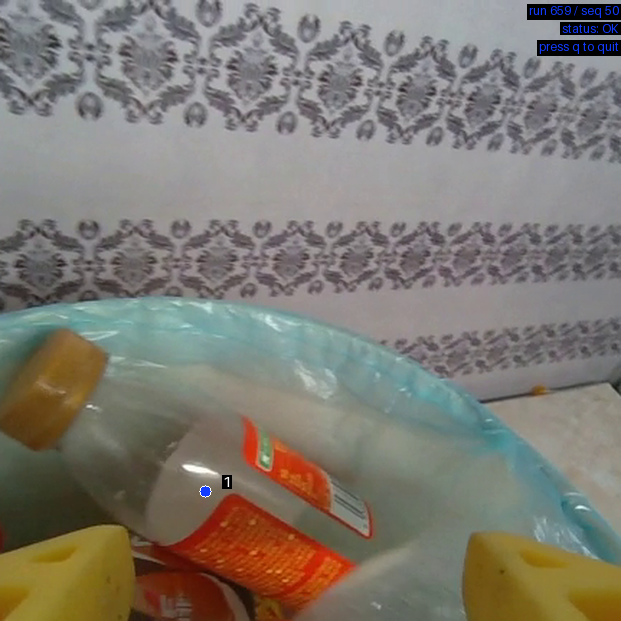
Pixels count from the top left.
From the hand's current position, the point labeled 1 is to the left.
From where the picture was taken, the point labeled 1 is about 20.3 cm away.
